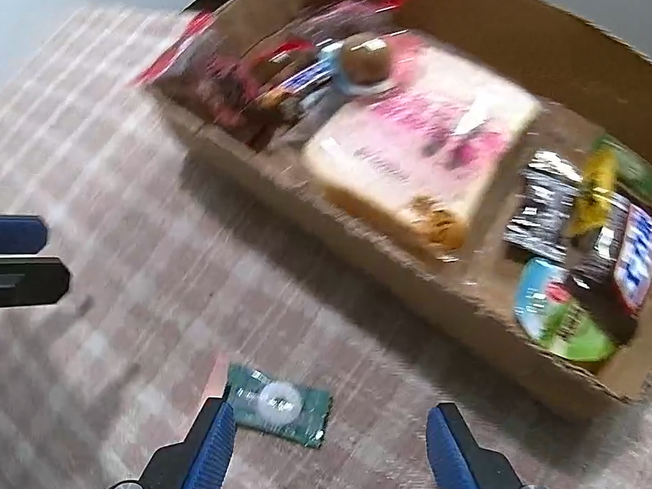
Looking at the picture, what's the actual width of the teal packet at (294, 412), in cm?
Probably around 2.3 centimetres.

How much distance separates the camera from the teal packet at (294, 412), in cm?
It's about 17.7 centimetres away.

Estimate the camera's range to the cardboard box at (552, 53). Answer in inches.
The cardboard box at (552, 53) sits about 7.4 inches away.

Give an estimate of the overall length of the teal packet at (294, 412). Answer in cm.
close to 4.6 centimetres

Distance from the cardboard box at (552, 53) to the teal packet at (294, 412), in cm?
Looks like 23.0 centimetres.

